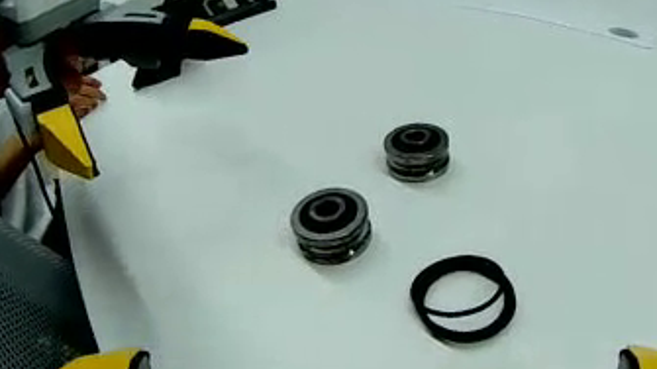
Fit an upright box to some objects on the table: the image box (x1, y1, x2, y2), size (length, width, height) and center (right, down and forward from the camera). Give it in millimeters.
1. metal pulley wheel: [290, 186, 373, 265]; [39, 36, 21]; [1, 23, 220] mm

